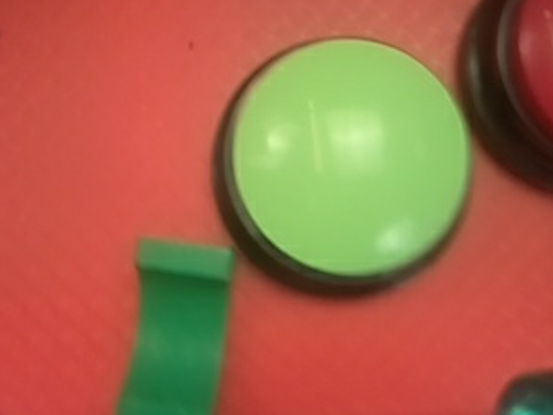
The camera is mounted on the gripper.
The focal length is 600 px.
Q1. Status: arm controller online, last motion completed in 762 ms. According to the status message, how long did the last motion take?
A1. 762 ms

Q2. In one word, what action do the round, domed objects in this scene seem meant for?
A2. Pressing

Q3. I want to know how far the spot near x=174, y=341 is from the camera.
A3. 20.2 centimetres

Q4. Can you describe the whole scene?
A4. A slightly blurry close-up shows a red surface with a shiny light green dome in a dark rim. A darker green curved piece comes in from the bottom, and a red round object with a dark rim is partly visible at the upper right. A small part of a dark and teal object shows in the lower right corner.

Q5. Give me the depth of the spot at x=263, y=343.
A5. 21.8 centimetres

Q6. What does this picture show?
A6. A round, light green domed button with a dark rim sits on a red surface, near a green curved piece and part of a red round object.

